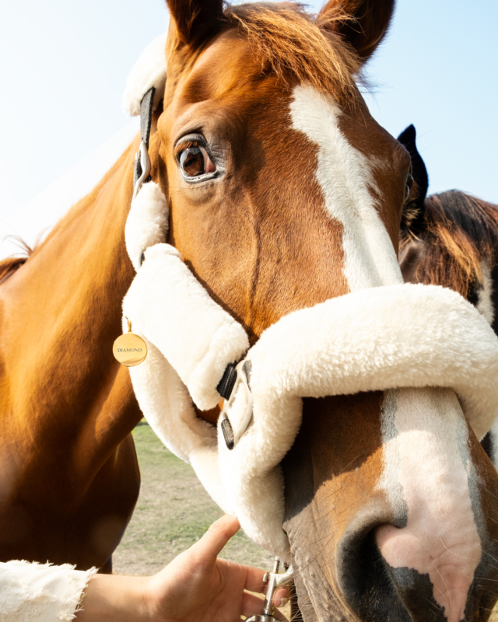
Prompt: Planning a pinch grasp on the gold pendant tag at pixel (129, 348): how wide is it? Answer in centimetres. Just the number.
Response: 3

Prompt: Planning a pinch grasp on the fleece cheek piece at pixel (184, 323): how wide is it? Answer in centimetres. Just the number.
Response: 7

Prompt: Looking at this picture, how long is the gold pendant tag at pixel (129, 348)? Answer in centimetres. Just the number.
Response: 5

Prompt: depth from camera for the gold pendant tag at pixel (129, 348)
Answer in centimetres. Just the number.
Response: 69

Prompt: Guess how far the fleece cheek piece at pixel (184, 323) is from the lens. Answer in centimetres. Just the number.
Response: 59

